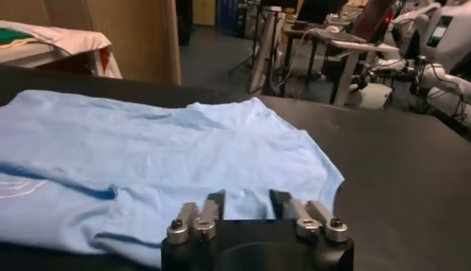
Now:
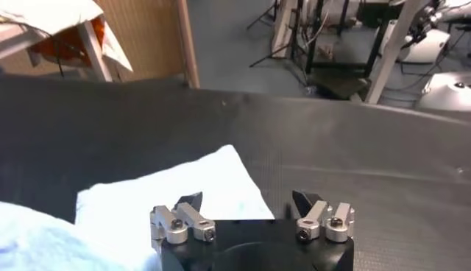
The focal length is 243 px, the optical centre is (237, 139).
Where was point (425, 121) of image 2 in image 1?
[327, 108]
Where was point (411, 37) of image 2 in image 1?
[356, 86]
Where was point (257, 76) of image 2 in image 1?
hidden
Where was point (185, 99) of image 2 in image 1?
[182, 90]
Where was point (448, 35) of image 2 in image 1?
[390, 89]
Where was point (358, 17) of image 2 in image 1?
[322, 71]
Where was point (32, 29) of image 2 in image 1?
[57, 49]
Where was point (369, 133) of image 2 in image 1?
[293, 110]
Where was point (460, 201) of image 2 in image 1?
[332, 136]
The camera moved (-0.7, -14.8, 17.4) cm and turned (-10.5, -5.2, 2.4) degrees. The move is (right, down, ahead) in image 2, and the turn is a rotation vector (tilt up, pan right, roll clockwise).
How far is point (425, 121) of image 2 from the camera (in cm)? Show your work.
Match in image 1: (327, 108)
Lens distortion: small
With the camera's turn undone = (327, 108) rotated by (10.5, 5.2, -2.4) degrees = (355, 54)
Shift in x = 355 - 425 = -70 px
Pixels from centre = 355 - 237 = 118 px
Depth = (focal length × move right - pixels from centre × move ahead) / shift = (243 × (-0.7) - 118 × 17.4) / (-70) = (-170.1 - 2053.2) / (-70) = -2223.3 / (-70) = 31.8 cm
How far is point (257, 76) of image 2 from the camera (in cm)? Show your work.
Match in image 1: hidden, so can't triangulate
Depth by eye ≈ 207.1 cm
